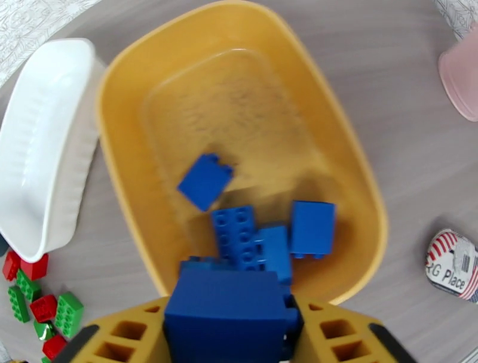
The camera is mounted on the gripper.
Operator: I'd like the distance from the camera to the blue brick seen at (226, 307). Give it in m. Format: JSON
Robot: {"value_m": 0.066}
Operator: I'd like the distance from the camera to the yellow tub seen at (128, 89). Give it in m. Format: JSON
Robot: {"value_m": 0.200}
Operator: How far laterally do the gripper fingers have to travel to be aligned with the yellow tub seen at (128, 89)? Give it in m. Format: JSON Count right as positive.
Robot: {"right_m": -0.101}
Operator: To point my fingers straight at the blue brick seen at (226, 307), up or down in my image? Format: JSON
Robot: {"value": "up"}
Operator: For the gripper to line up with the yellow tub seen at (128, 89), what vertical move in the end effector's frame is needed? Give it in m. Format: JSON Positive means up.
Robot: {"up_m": 0.069}
